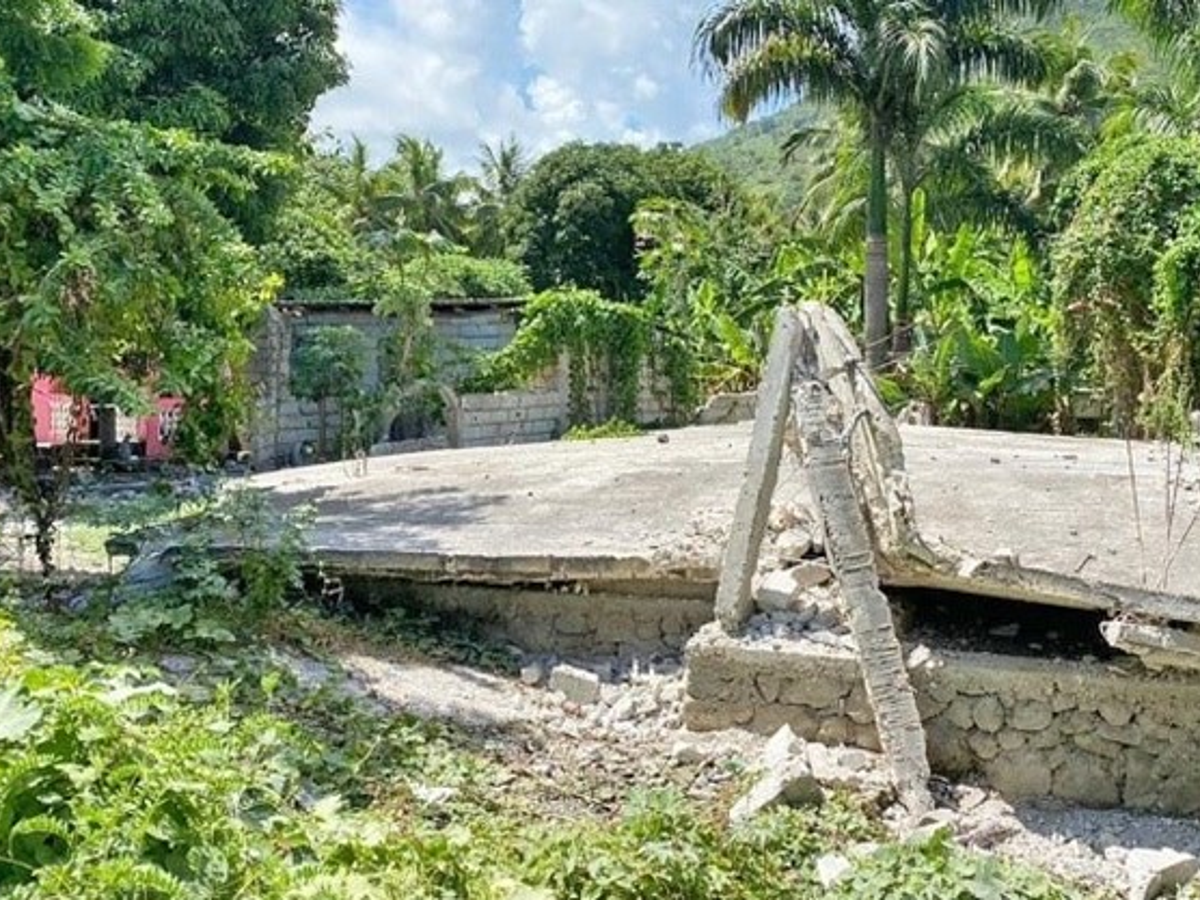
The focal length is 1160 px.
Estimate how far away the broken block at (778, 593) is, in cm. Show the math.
Edge pixels: (753, 591), (802, 591)
Real size: about 23.7 cm
Apparent size = 802 - 753 = 49 px
Depth = focal length * real size / apparent size = 1160 * 23.7 / 49 = 561.1 cm
